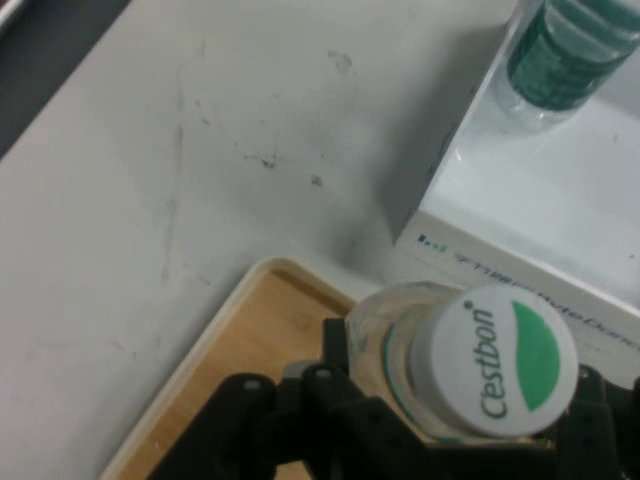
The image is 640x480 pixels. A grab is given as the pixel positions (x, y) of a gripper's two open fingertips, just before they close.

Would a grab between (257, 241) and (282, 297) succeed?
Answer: Yes

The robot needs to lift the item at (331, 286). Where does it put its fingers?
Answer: [[235, 251], [270, 305]]

